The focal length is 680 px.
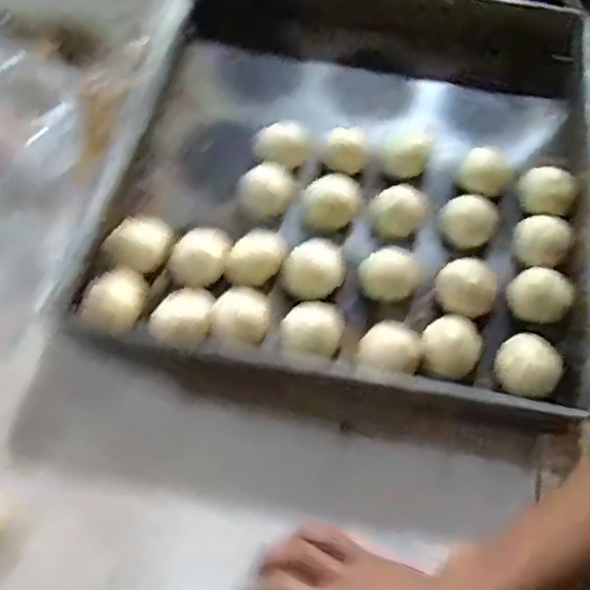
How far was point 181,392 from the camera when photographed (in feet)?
1.766

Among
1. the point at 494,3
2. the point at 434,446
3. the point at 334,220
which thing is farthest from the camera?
the point at 494,3

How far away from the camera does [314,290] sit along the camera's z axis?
22.10 inches

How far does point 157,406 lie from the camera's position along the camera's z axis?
21.01 inches

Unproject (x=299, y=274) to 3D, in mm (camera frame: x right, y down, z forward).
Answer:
(4, -17, 561)

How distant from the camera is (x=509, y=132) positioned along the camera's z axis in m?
0.666

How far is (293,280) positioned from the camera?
561 millimetres

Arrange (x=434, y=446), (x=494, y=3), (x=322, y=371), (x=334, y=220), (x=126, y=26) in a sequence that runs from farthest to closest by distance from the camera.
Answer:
(x=126, y=26) → (x=494, y=3) → (x=334, y=220) → (x=434, y=446) → (x=322, y=371)

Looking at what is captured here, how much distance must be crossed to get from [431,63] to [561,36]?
5.69 inches

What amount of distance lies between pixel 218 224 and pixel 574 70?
16.91 inches

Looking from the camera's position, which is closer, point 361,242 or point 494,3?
point 361,242

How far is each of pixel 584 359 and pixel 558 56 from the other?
0.354m

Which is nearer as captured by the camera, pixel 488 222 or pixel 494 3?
pixel 488 222

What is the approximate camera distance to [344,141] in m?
0.614

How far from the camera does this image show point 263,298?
549 mm

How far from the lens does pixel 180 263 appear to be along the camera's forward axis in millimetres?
561

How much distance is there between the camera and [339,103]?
0.658 meters

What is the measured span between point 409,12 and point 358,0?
0.185ft

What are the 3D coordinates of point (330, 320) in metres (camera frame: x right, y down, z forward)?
(0.028, 0.019, 0.542)

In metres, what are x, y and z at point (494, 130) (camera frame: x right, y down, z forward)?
(0.200, -0.165, 0.665)

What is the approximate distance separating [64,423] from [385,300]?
0.264 meters

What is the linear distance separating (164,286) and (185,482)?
0.154 m
